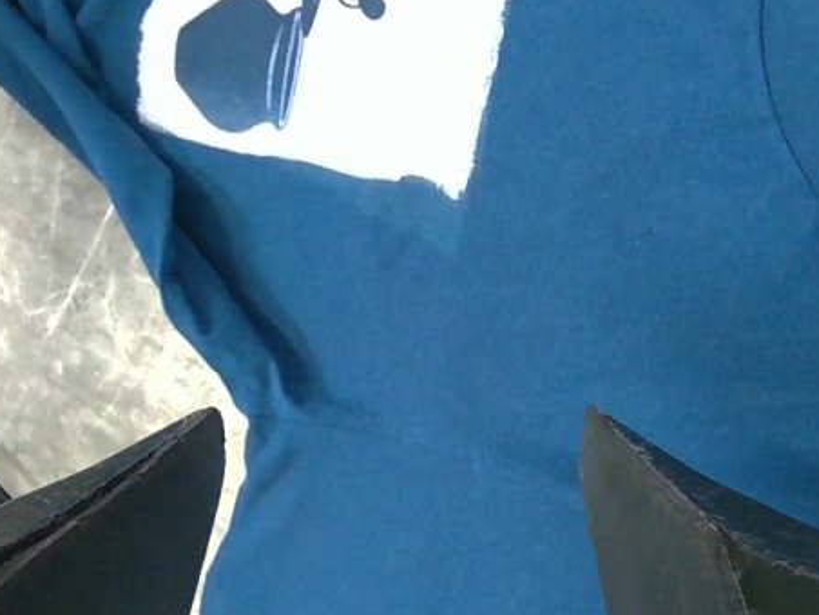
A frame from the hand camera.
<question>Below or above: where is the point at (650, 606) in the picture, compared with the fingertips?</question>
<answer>Below.</answer>
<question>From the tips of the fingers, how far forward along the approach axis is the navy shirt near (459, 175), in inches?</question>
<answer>Around 5.0 in.</answer>
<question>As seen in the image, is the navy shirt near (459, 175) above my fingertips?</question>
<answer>Yes.</answer>
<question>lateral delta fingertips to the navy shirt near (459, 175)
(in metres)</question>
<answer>Right: 0.017 m.</answer>
